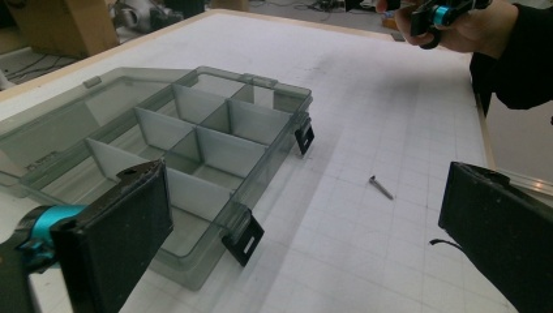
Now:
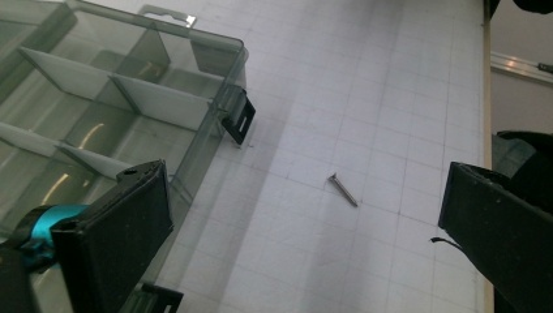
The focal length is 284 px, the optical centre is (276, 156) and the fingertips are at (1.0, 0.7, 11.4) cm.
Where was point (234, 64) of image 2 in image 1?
[303, 103]
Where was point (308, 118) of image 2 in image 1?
[351, 146]
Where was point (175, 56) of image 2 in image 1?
[259, 103]
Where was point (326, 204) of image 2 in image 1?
[368, 196]
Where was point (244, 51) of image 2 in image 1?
[310, 97]
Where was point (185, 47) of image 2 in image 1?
[269, 96]
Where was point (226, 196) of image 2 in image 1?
[292, 184]
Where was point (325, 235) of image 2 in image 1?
[368, 214]
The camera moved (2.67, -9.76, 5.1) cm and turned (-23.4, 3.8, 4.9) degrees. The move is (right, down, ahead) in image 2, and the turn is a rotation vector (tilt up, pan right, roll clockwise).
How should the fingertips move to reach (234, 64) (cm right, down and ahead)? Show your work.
Match in image 1: (303, 103)
Lens distortion: small
With the camera's turn undone = (303, 103) rotated by (23.4, -3.8, -4.9) degrees = (276, -37)
Shift in y = -37 - 64 = -101 px
Pixels from centre = -37 - 156 = -193 px
Depth = (focal length × move down - pixels from centre × move ahead) / shift = (284 × (-9.76) - (-193) × 5.1) / (-101) = (-2771.84 - (-984.3)) / (-101) = -1787.54 / (-101) = 17.7 cm
Right of the camera = (x - centre x) × depth / focal length = (234 - 276) × 17.7 / 284 = -2.6 cm
Down from the camera = (y - centre y) × depth / focal length = (64 - 156) × 17.7 / 284 = -5.7 cm
From the fingertips = (right, down, depth) - fingertips = (-2.6, -5.7, 17.7) - (1.0, 0.7, 11.4) = (-3.6, -6.4, 6.3) cm
Between the fingers? no
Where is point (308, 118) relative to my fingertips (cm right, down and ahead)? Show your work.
Match in image 1: (351, 146)
Lens distortion: small
With the camera's turn undone = (351, 146) rotated by (23.4, -3.8, -4.9) degrees = (331, 16)
Shift in y = 16 - 118 = -102 px
Pixels from centre = 16 - 156 = -140 px
Depth = (focal length × move down - pixels from centre × move ahead) / shift = (284 × (-9.76) - (-140) × 5.1) / (-102) = (-2771.84 - (-714)) / (-102) = -2057.84 / (-102) = 20.2 cm
Right of the camera = (x - centre x) × depth / focal length = (308 - 276) × 20.2 / 284 = 2.3 cm
Down from the camera = (y - centre y) × depth / focal length = (118 - 156) × 20.2 / 284 = -2.7 cm
From the fingertips = (right, down, depth) - fingertips = (2.3, -2.7, 20.2) - (1.0, 0.7, 11.4) = (1.3, -3.4, 8.8) cm
Between the fingers? no
